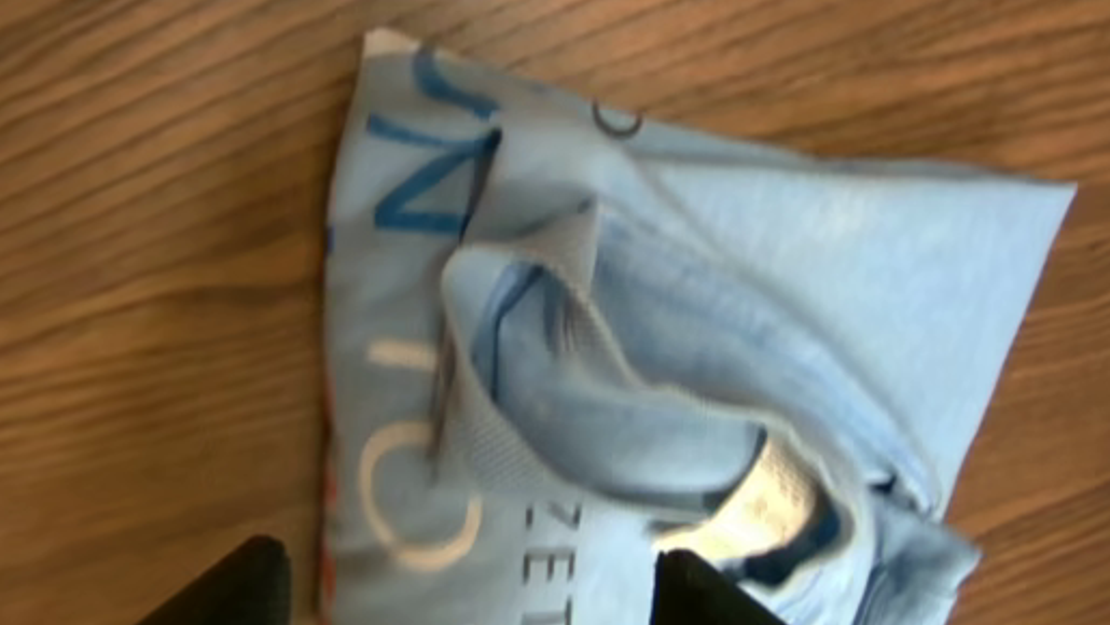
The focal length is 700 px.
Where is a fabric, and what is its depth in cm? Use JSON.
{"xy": [639, 296], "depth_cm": 17.5}
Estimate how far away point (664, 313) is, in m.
0.176
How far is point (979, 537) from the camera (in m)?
0.252
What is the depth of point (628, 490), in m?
0.178
